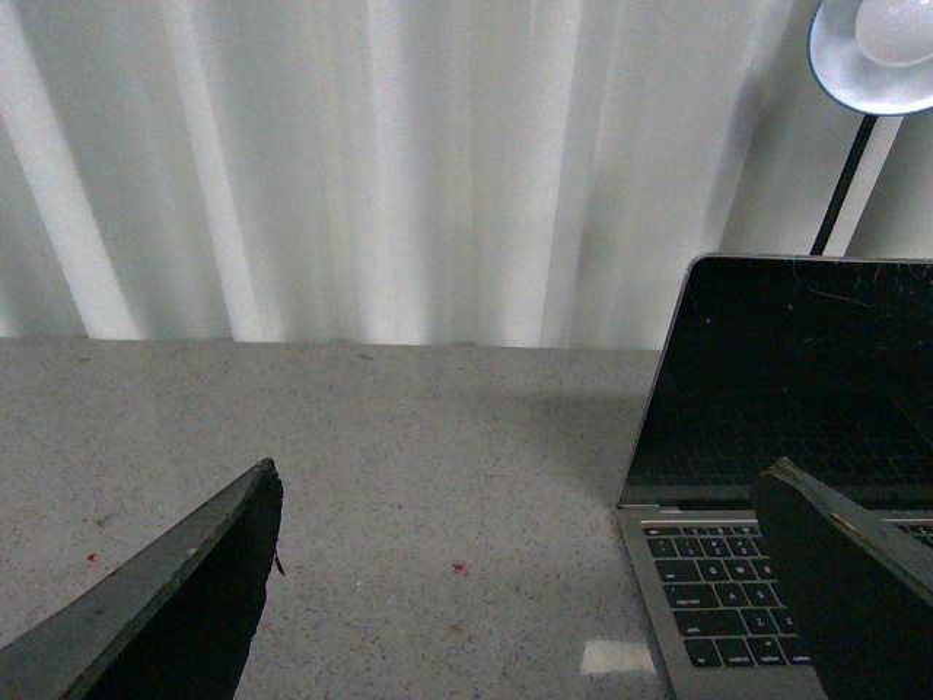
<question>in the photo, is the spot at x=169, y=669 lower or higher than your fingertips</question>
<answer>The spot at x=169, y=669 is lower in the photo.</answer>
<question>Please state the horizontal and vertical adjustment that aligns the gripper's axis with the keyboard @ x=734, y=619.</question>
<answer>You'd move 6.1 inches right and 9.5 inches down.</answer>
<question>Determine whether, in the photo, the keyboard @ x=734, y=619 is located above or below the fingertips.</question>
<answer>The keyboard @ x=734, y=619 appears below the fingertips in the photo.</answer>
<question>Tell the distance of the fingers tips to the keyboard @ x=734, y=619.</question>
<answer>That's about 12.7 inches.</answer>
